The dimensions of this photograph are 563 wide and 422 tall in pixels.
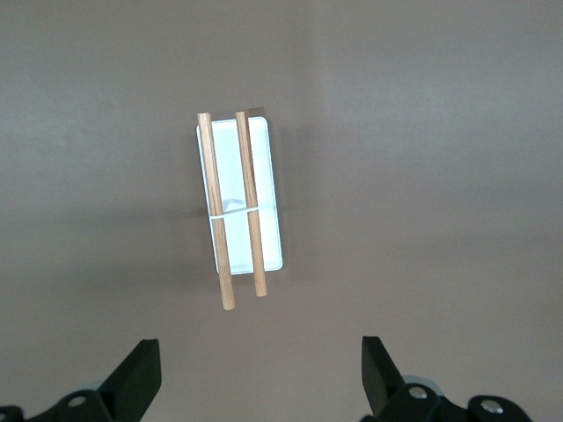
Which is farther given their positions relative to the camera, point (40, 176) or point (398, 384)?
point (40, 176)

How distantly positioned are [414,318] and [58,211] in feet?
1.981

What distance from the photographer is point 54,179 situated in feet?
1.685

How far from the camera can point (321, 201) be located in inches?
21.16

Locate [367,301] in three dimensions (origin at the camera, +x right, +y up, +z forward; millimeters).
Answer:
(139, -147, 572)

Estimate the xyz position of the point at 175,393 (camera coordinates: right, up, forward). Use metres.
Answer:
(-0.189, -0.311, 0.589)

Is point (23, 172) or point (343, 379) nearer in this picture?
point (23, 172)

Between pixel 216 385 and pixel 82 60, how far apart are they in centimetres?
55.7

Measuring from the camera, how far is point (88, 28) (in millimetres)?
478

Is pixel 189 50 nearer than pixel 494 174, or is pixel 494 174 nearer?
pixel 189 50

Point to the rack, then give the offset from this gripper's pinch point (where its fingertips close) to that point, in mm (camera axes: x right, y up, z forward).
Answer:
(268, 167), offset (-13, 134, 354)

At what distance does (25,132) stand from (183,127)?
0.764 feet

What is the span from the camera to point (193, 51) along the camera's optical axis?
48.9cm

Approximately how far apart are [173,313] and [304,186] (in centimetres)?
29.9

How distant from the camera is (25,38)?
1.565 feet

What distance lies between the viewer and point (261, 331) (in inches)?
22.59

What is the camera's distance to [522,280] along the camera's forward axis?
0.576 m

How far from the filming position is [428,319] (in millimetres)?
583
